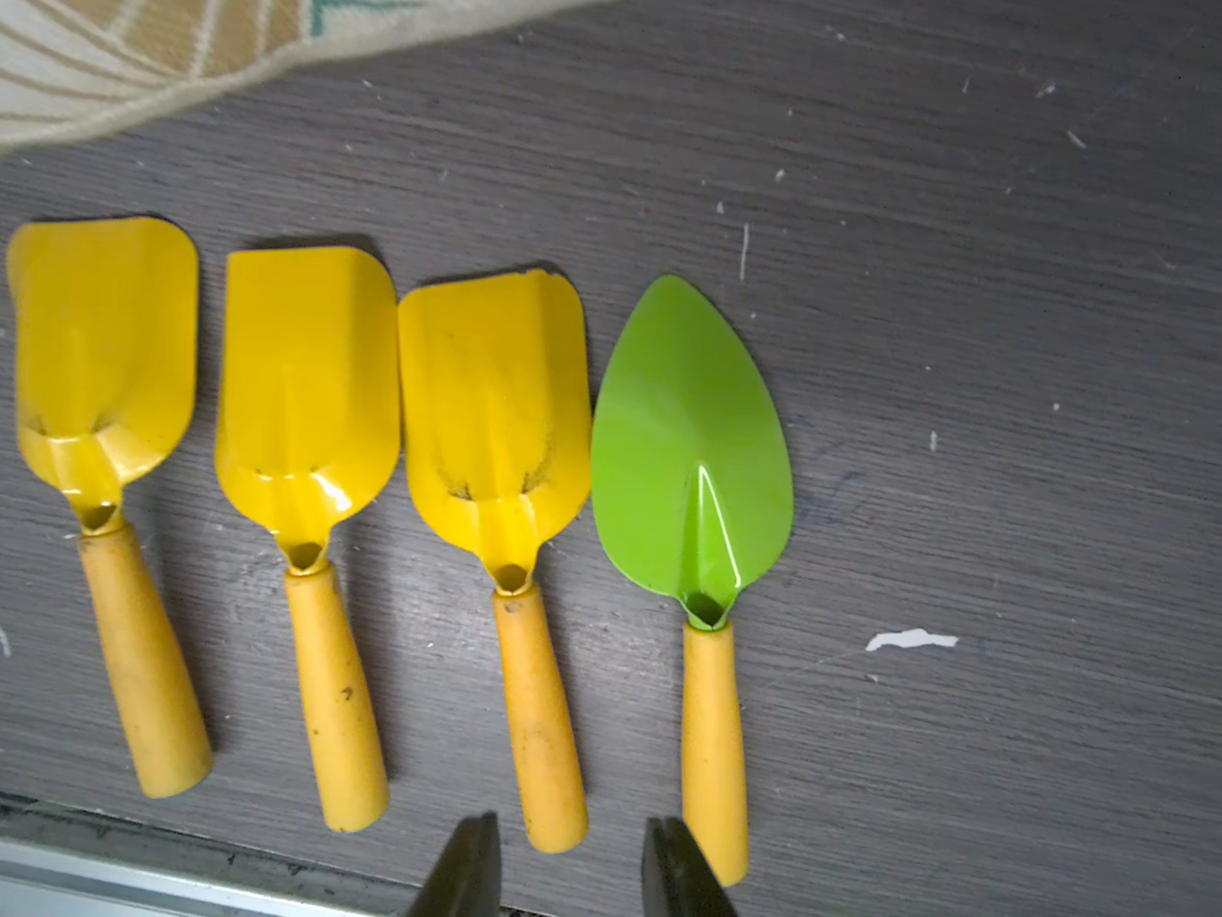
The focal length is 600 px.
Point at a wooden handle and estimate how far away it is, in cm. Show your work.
Pixel: (141, 649)
Opposite edges: (104, 529), (182, 790)
Size in the image = √((182 − 104)² + (790 − 529)²) = 272 px
Real size ≈ 9.7 cm
Distance = focal length × real size ÷ size in the image = 600 × 9.7 ÷ 272 = 21.4 cm
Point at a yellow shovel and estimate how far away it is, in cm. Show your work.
Pixel: (492, 336)
Opposite edges: (488, 278), (520, 794)
Size in the image = √((520 − 488)² + (794 − 278)²) = 517 px
Real size ≈ 17.4 cm
Distance = focal length × real size ÷ size in the image = 600 × 17.4 ÷ 517 = 20.2 cm
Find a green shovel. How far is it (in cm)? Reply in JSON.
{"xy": [689, 448], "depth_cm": 20.5}
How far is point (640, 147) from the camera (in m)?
0.201
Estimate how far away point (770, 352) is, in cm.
21.2
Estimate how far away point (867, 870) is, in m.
0.250
